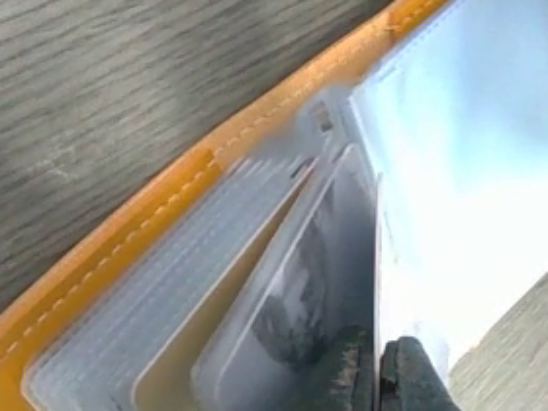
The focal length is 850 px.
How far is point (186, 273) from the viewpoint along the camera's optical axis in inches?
5.09

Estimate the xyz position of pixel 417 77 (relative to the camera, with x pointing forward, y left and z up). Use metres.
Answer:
(0.159, -0.028, 0.024)

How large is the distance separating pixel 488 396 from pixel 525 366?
0.063 ft

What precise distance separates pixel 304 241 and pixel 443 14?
0.054 m

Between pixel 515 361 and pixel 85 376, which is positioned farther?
pixel 515 361

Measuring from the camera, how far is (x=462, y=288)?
0.631 ft

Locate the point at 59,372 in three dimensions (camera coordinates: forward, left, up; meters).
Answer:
(0.121, 0.029, -0.023)

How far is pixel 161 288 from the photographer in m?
0.128

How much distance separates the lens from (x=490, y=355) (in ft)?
0.778

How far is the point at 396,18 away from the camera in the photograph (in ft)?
0.514

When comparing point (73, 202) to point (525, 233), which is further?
point (525, 233)

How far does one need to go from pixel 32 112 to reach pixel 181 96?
0.025 m

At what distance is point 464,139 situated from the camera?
0.174 m

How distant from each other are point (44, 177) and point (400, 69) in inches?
2.62

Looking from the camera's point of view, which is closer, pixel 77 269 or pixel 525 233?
pixel 77 269

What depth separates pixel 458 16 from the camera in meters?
0.161

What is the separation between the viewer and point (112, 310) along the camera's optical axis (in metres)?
0.128
